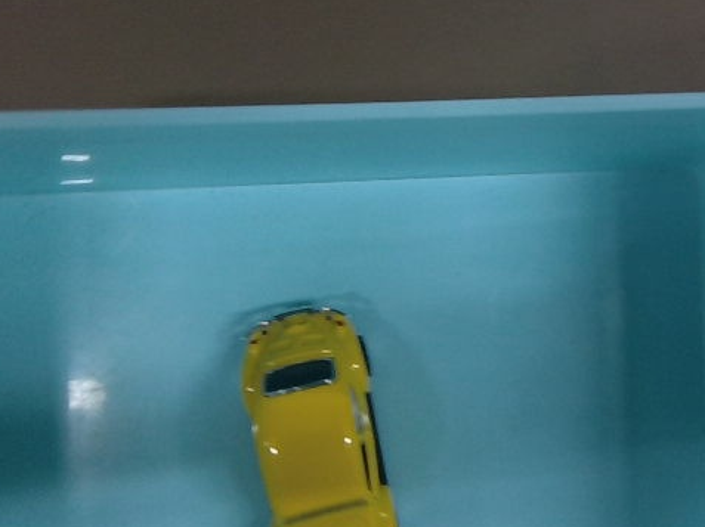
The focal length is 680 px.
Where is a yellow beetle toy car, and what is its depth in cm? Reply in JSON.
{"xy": [306, 369], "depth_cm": 24.4}
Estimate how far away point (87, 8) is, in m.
0.275
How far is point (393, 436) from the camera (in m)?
0.279
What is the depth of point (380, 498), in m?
0.254
